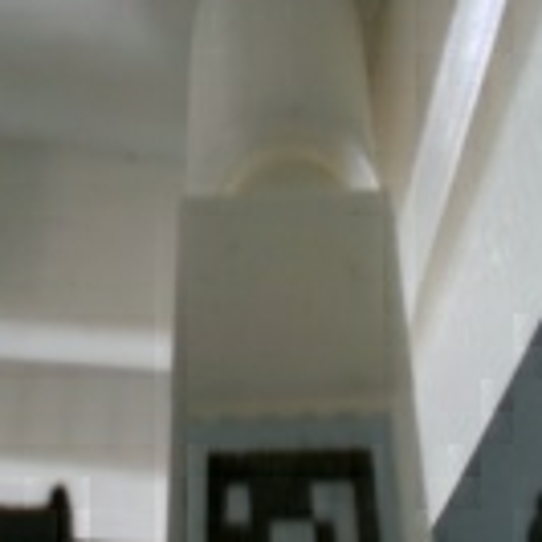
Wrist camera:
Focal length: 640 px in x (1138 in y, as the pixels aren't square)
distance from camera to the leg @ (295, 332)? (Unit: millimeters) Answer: Looks like 85 millimeters.
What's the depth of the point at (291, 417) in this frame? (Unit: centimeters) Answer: Somewhere near 8.1 centimeters.
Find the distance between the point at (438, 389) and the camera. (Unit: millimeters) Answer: It's roughly 132 millimeters from the lens.
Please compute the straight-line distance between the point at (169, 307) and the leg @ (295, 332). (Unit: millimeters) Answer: They're about 46 millimeters apart.
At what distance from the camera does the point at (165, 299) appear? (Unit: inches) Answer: 4.9 inches or so.
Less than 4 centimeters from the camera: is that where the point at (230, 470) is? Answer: no
